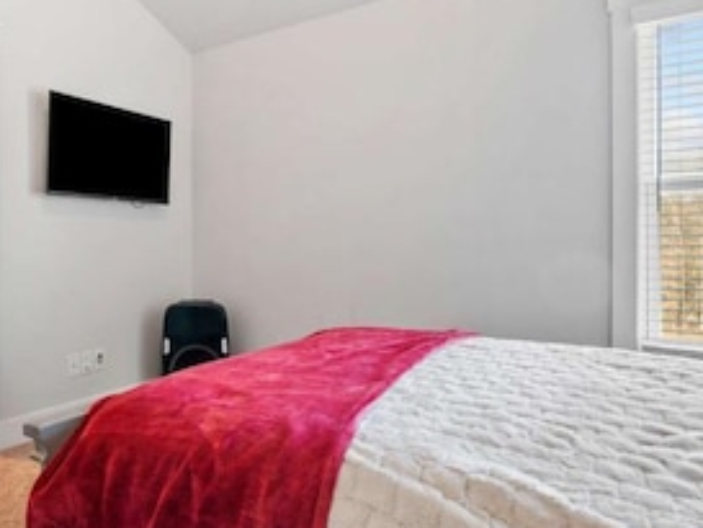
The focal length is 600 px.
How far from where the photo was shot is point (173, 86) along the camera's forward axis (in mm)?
3846

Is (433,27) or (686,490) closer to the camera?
(686,490)

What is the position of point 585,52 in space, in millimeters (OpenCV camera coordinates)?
(978, -967, 3056)

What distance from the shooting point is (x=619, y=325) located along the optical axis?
302 cm

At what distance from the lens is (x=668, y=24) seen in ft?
9.70

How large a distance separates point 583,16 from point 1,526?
3296 millimetres

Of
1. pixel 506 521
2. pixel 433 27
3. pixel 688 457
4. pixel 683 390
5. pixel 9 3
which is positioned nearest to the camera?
pixel 506 521

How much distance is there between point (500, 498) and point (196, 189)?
3.37 m

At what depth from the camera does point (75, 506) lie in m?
1.24

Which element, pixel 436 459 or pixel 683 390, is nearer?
pixel 436 459

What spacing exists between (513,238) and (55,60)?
8.42ft

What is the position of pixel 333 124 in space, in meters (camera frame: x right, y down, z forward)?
(-0.16, -0.81, 3.55)

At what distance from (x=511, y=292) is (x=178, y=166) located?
218 centimetres

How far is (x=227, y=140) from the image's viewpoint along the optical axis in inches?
152

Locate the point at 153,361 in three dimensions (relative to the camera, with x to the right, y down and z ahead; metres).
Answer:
(-1.35, 0.65, 3.80)

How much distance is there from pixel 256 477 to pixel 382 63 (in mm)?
2765

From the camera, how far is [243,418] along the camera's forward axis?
4.10ft

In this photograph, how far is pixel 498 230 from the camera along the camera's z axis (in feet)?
10.6

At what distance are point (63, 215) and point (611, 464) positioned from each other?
112 inches

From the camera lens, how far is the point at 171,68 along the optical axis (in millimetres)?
3822

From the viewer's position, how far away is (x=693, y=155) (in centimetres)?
299

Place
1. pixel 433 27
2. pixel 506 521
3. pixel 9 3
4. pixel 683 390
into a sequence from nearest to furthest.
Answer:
pixel 506 521 → pixel 683 390 → pixel 9 3 → pixel 433 27

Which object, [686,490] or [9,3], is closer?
[686,490]
